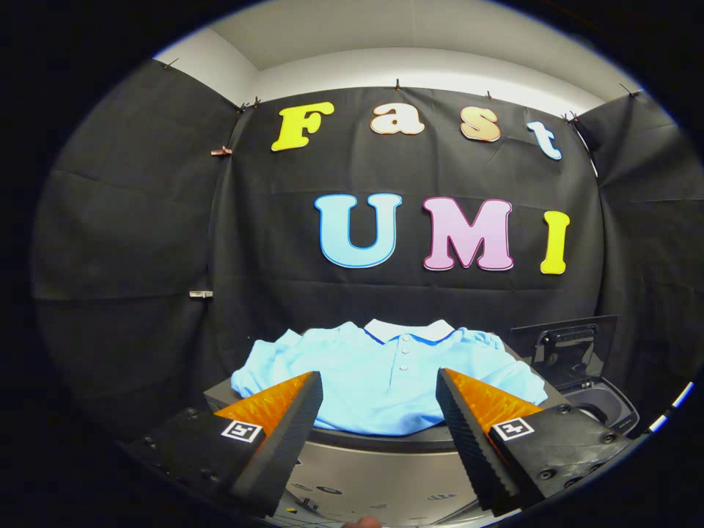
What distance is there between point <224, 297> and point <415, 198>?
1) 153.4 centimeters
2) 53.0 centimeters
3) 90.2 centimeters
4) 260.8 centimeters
3
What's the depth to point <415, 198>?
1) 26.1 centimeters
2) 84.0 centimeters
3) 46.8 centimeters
2
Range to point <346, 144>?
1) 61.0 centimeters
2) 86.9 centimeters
2
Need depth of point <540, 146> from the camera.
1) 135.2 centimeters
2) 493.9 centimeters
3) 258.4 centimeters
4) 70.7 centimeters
4
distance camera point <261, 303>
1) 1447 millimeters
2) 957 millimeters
2
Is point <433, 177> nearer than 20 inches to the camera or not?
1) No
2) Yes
1
